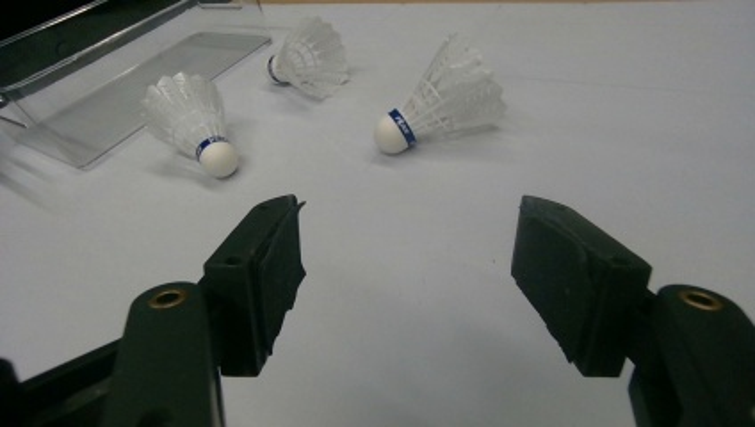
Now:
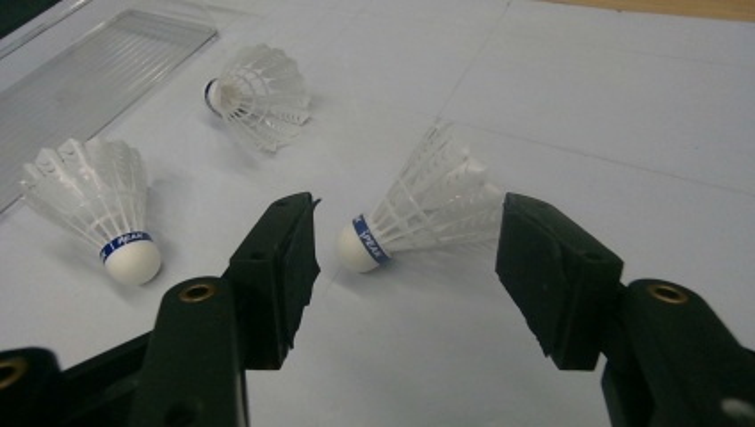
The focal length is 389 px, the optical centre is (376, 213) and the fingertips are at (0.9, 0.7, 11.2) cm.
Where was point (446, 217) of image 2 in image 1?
[463, 107]
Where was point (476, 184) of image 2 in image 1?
[485, 81]
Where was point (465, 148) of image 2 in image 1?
[479, 55]
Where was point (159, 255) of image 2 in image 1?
[236, 157]
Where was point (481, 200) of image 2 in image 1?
[488, 94]
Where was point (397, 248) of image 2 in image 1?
[424, 134]
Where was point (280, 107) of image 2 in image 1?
[325, 74]
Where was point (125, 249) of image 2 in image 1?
[213, 147]
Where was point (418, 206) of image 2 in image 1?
[442, 99]
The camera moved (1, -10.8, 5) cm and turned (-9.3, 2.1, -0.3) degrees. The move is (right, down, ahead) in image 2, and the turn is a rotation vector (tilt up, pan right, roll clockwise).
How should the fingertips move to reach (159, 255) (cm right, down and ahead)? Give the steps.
In image 1: (236, 157)
Lens distortion: small
With the camera's turn undone = (236, 157) rotated by (9.3, -2.1, 0.3) degrees = (214, 88)
Parallax in y = 88 - 255 = -167 px
Pixels from centre = 88 - 213 = -125 px
Depth = (focal length * move down - pixels from centre * move ahead) / parallax = (389 * (-10.8) - (-125) * 5) / (-167) = (-4201.2 - (-625)) / (-167) = -3576.2 / (-167) = 21.4 cm
Right of the camera ≈ -12.1 cm
Down from the camera ≈ 2.3 cm
From the fingertips = (right, down, depth) - fingertips = (-12.1, 2.3, 21.4) - (0.9, 0.7, 11.2) = (-13.0, 1.6, 10.2) cm
Between the fingers? no
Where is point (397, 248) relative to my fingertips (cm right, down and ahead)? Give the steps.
In image 1: (424, 134)
Lens distortion: small
With the camera's turn undone = (424, 134) rotated by (9.3, -2.1, 0.3) degrees = (412, 66)
Parallax in y = 66 - 248 = -182 px
Pixels from centre = 66 - 213 = -147 px
Depth = (focal length * move down - pixels from centre * move ahead) / parallax = (389 * (-10.8) - (-147) * 5) / (-182) = (-4201.2 - (-735)) / (-182) = -3466.2 / (-182) = 19.0 cm
Right of the camera = (x - centre x) * depth / focal length = (397 - 376) * 19.0 / 389 = 1.0 cm
Down from the camera = (y - centre y) * depth / focal length = (248 - 213) * 19.0 / 389 = 1.7 cm
From the fingertips = (right, down, depth) - fingertips = (1.0, 1.7, 19.0) - (0.9, 0.7, 11.2) = (0.1, 1.0, 7.8) cm
Between the fingers? no
